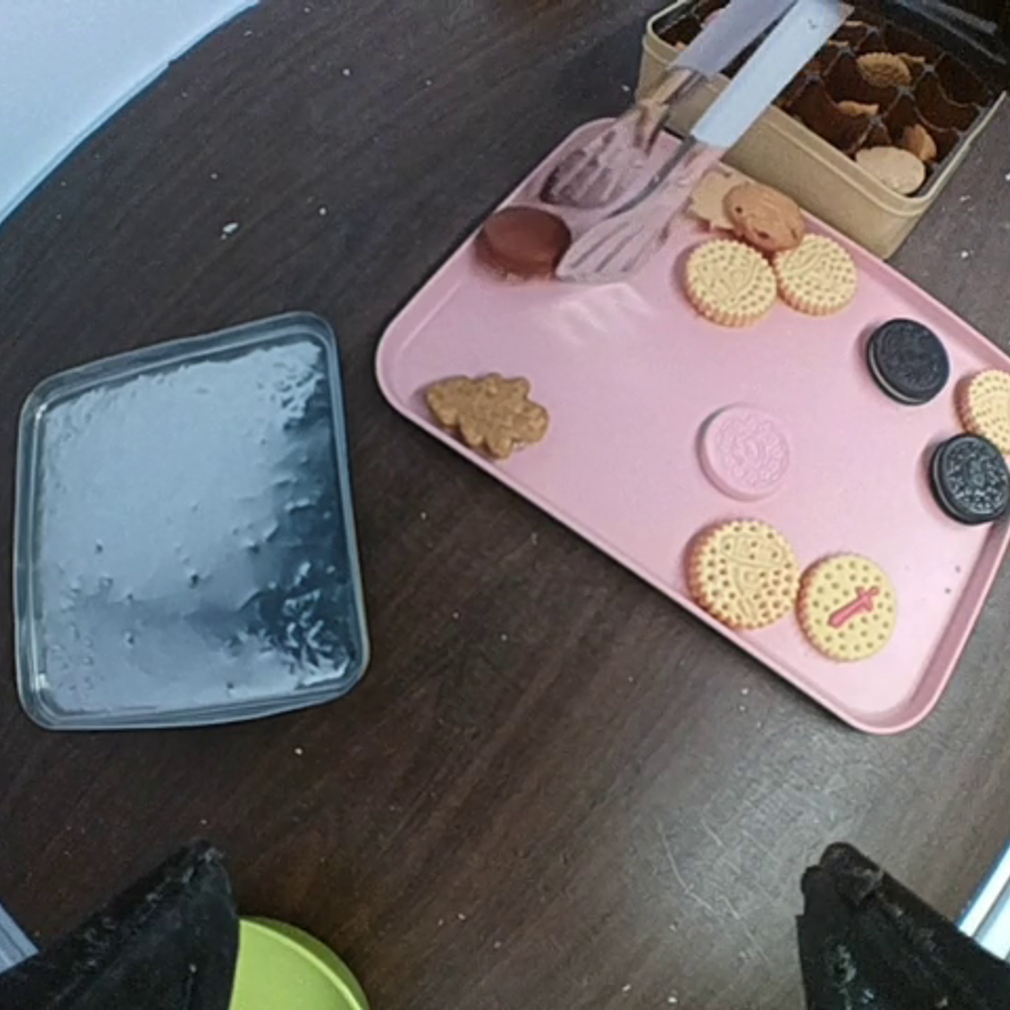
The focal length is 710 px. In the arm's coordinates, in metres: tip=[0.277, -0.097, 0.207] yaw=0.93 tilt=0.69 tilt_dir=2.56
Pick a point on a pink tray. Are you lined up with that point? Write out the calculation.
Pink tray: at (609, 495)
Where the gripper would land if lowered vertically: (537, 779)
Gap right in the image ≈ 0.031 m
Gap up in the image ≈ 0.122 m
Image right, in the arm's axes = (cos(yaw), sin(yaw)) = (cos(0.93), sin(0.93)) = (0.598, 0.802)
Image up, in the arm's axes = (-sin(yaw), cos(yaw)) = (-0.802, 0.598)
Move = gap right * image right + gap up * image up = 0.031 * (0.598, 0.802) + 0.122 * (-0.802, 0.598) = (-0.079, 0.098) m
Target = tip + move = (0.277, -0.097) + (-0.079, 0.098) = (0.198, 0.001) m
Length of the move = sqrt((-0.079)^2 + 0.098^2) = 0.126 m
Lined up (within 0.02 m)? 0.126 >= 0.02, so no
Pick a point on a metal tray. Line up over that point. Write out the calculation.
Metal tray: at (188, 518)
Where the gripper would land if lowered vertically: (537, 779)
Gap right in the image ≈ -0.164 m
Gap up in the image ≈ 0.112 m
Image right, in the arm's axes = (cos(yaw), sin(yaw)) = (cos(0.93), sin(0.93)) = (0.598, 0.802)
Image up, in the arm's axes = (-sin(yaw), cos(yaw)) = (-0.802, 0.598)
Move = gap right * image right + gap up * image up = -0.164 * (0.598, 0.802) + 0.112 * (-0.802, 0.598) = (-0.188, -0.065) m
Target = tip + move = (0.277, -0.097) + (-0.188, -0.065) = (0.089, -0.162) m
Length of the move = sqrt((-0.188)^2 + (-0.065)^2) = 0.199 m
Lined up before the move (within 0.02 m)? 0.199 >= 0.02, so no
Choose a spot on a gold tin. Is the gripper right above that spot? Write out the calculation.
Gold tin: at (809, 169)
Where the gripper would land if lowered vertically: (537, 779)
Gap right in the image ≈ 0.144 m
Gap up in the image ≈ 0.290 m
Image right, in the arm's axes = (cos(yaw), sin(yaw)) = (cos(0.93), sin(0.93)) = (0.598, 0.802)
Image up, in the arm's axes = (-sin(yaw), cos(yaw)) = (-0.802, 0.598)
Move = gap right * image right + gap up * image up = 0.144 * (0.598, 0.802) + 0.290 * (-0.802, 0.598) = (-0.146, 0.289) m
Target = tip + move = (0.277, -0.097) + (-0.146, 0.289) = (0.131, 0.192) m
Length of the move = sqrt((-0.146)^2 + 0.289^2) = 0.324 m
Lined up (within 0.02 m)? 0.324 >= 0.02, so no
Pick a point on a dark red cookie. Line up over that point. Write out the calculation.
Dark red cookie: at (522, 238)
Where the gripper would land if lowered vertically: (537, 779)
Gap right in the image ≈ -0.007 m
Gap up in the image ≈ 0.250 m
Image right, in the arm's axes = (cos(yaw), sin(yaw)) = (cos(0.93), sin(0.93)) = (0.598, 0.802)
Image up, in the arm's axes = (-sin(yaw), cos(yaw)) = (-0.802, 0.598)
Move = gap right * image right + gap up * image up = -0.007 * (0.598, 0.802) + 0.250 * (-0.802, 0.598) = (-0.205, 0.144) m
Target = tip + move = (0.277, -0.097) + (-0.205, 0.144) = (0.072, 0.047) m
Length of the move = sqrt((-0.205)^2 + 0.144^2) = 0.251 m
Lined up before the move (within 0.02 m)? 0.251 >= 0.02, so no
